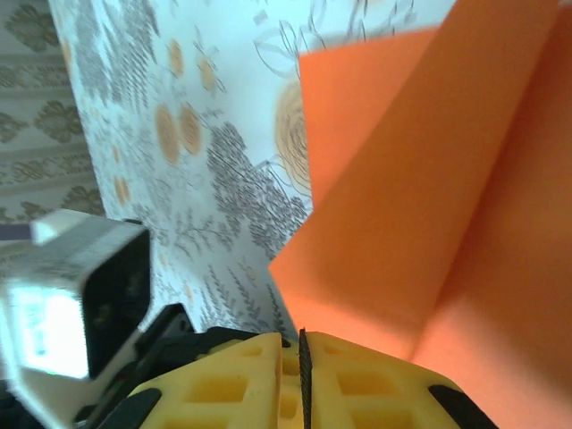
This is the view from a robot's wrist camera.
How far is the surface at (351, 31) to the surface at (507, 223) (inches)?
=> approx 2.6 inches
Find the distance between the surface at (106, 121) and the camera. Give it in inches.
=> I'd say 14.6 inches.
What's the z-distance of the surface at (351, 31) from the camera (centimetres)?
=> Roughly 9.8 centimetres from the viewpoint.
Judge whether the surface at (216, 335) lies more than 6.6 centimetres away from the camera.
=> Yes.
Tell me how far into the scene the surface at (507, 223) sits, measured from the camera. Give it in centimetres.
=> Estimated at 7.8 centimetres.
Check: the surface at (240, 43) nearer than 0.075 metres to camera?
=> No.
